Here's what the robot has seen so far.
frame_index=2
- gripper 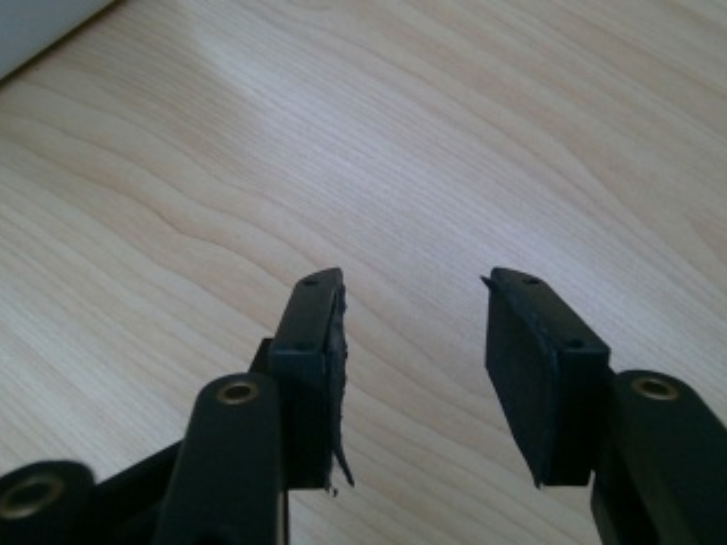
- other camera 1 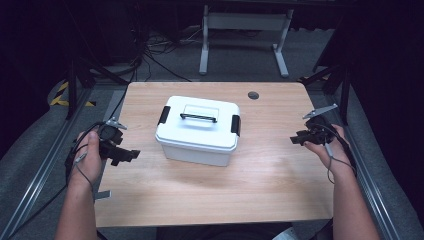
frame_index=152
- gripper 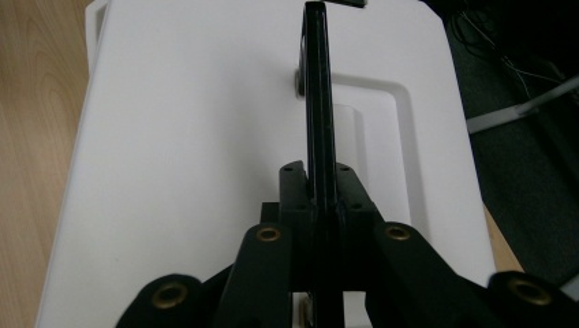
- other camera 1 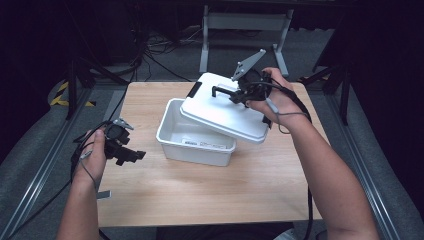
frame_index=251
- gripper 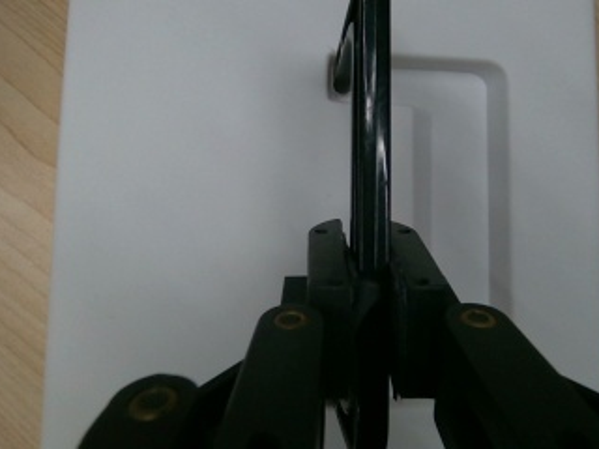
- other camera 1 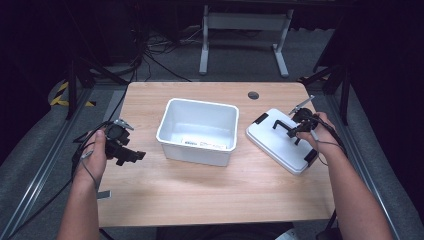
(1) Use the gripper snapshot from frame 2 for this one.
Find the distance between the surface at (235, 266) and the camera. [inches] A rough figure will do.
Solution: I'd estimate 8 inches.
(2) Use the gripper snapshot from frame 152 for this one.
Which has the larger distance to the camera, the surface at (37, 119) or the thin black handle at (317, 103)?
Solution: I think the surface at (37, 119).
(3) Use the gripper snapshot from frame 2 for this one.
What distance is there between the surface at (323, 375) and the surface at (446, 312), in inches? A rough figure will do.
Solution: 5 inches or so.
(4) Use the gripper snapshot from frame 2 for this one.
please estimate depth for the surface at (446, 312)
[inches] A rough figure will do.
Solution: It's roughly 8 inches from the lens.
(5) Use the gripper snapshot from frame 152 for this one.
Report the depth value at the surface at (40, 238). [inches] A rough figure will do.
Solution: Somewhere near 11 inches.
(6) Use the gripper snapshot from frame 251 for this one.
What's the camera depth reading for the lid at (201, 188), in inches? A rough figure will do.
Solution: Somewhere near 6 inches.
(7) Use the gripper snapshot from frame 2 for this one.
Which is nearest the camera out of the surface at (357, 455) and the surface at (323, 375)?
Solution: I'd say the surface at (323, 375).
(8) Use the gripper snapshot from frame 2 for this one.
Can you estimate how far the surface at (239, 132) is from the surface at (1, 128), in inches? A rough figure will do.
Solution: About 4 inches, straight-line.
